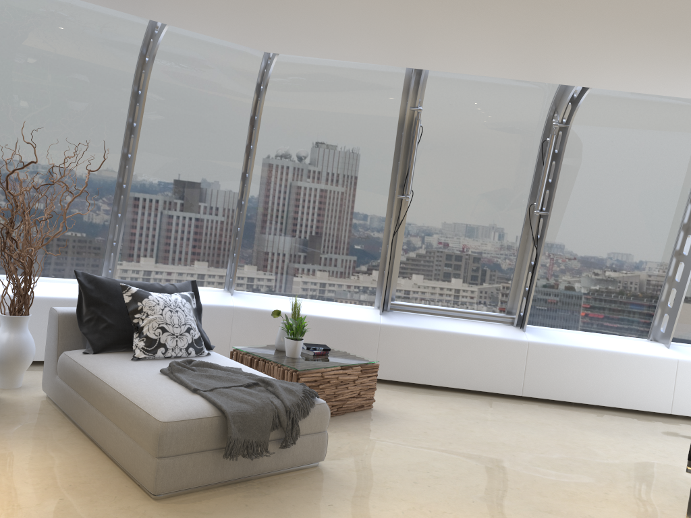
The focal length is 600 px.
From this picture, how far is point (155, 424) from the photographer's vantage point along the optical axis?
3094 mm

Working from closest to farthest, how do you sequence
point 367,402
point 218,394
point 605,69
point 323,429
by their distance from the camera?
point 218,394
point 323,429
point 605,69
point 367,402

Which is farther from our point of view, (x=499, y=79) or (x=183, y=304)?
(x=499, y=79)

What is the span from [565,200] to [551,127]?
802 mm

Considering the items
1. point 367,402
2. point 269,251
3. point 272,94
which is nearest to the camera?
point 367,402

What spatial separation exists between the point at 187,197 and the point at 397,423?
311 cm

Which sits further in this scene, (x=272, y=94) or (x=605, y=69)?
(x=272, y=94)

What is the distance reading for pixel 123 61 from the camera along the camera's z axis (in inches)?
212

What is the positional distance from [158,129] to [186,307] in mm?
2127

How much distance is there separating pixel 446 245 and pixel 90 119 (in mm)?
3741

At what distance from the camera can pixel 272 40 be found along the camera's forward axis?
15.0 ft

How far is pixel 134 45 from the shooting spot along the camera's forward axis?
5.33 metres

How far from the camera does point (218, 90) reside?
231 inches

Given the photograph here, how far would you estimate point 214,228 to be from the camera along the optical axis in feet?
21.1

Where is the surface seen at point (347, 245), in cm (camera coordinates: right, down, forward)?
(2, -14, 653)

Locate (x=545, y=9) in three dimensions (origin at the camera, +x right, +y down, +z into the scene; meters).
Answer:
(1.15, -1.44, 3.45)

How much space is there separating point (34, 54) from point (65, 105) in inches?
18.4

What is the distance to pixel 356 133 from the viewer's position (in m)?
6.16

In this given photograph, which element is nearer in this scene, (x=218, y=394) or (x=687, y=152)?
(x=218, y=394)

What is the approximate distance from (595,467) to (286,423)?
7.98 ft

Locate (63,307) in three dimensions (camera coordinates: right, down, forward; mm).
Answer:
(-2154, 373, 4565)

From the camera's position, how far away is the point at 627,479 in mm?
4225

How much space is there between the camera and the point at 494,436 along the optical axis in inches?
192
